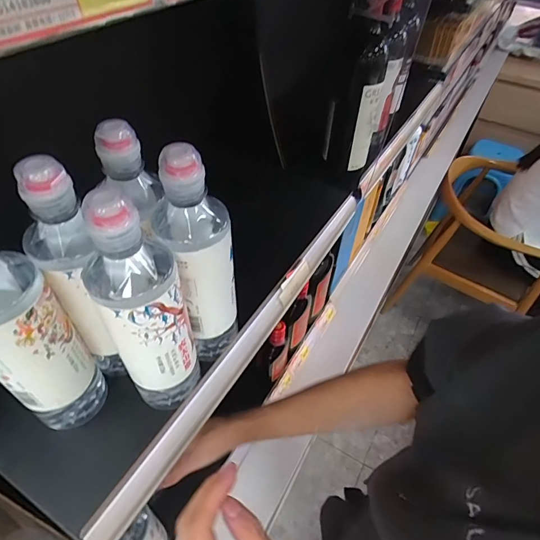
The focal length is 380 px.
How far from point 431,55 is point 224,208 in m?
1.014

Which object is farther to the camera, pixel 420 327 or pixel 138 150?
pixel 420 327

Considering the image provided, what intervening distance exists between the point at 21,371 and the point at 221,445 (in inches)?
11.26

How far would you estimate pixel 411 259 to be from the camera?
227.3 centimetres

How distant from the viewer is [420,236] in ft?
7.488

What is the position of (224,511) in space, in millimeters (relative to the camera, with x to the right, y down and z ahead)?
(-35, 183, 286)

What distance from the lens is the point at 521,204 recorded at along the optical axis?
1.359 metres

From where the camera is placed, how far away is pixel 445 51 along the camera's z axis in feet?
3.243

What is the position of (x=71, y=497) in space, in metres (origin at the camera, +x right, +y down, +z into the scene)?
(-0.184, 0.210, 0.349)

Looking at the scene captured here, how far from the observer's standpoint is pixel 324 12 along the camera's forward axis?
462 millimetres

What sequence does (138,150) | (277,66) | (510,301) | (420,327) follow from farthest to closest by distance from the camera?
(420,327) → (510,301) → (277,66) → (138,150)

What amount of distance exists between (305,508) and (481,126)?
2.407m

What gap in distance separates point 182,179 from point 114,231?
6.2 cm

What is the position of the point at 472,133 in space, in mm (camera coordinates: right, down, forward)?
(1320, -894, 2452)

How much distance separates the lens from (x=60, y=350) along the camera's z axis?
28.8 cm

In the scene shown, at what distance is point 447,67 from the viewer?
3.461 ft

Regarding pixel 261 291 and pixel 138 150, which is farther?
pixel 261 291

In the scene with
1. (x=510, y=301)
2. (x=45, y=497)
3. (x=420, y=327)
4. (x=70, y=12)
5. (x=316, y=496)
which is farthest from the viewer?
(x=420, y=327)

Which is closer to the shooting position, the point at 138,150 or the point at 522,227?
the point at 138,150

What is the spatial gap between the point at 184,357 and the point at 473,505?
9.35 inches

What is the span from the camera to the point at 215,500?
27.8 cm

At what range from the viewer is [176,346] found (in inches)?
11.97

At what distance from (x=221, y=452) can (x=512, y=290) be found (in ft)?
4.595
